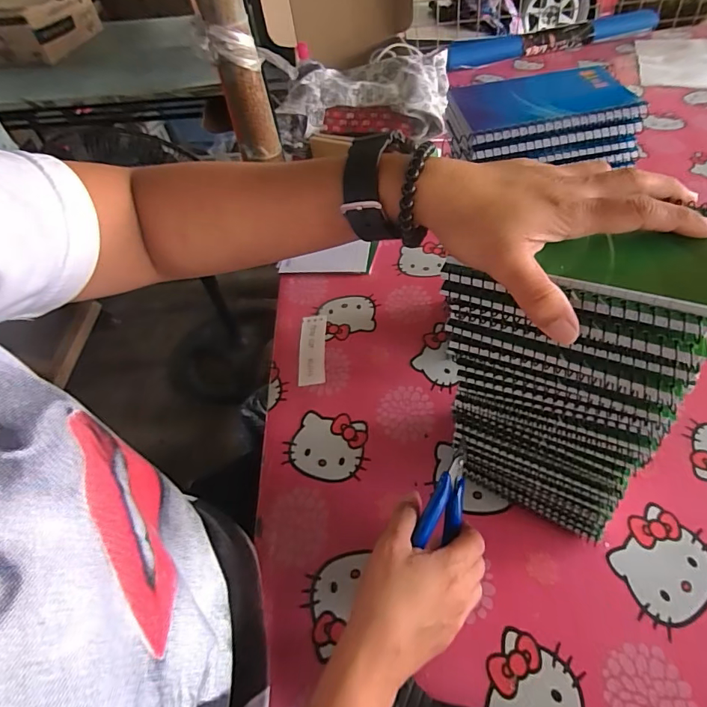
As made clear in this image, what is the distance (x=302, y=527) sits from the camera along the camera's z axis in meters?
0.442

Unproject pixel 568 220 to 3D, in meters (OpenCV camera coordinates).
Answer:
(0.111, -0.069, 0.211)

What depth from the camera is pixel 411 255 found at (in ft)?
2.092

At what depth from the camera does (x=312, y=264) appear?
0.633 m

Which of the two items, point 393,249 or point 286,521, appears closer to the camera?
point 286,521

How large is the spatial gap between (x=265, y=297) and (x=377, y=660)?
5.303 feet

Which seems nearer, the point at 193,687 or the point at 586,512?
the point at 193,687

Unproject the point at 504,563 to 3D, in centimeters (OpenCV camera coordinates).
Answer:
(13.3, 17.8, 39.5)

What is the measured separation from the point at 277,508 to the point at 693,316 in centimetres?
38.6

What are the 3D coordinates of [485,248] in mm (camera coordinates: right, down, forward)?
(68, -54, 213)

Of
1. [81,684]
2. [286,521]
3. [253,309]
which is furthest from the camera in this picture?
[253,309]

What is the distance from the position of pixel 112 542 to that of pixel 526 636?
0.313 meters

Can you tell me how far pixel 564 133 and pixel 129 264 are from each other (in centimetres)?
32.8

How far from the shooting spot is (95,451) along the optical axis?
0.782 ft

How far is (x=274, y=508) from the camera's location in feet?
1.493

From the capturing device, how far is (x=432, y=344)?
53.9cm

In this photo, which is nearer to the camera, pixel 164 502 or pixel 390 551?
pixel 164 502

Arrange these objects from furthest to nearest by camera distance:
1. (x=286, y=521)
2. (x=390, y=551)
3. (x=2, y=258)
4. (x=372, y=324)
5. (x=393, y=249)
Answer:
(x=393, y=249) → (x=372, y=324) → (x=286, y=521) → (x=390, y=551) → (x=2, y=258)

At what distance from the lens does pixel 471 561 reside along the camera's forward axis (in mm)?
339

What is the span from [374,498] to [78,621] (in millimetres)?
281

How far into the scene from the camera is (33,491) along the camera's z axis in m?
0.202

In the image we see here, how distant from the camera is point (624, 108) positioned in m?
0.286

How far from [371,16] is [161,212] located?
1.072m
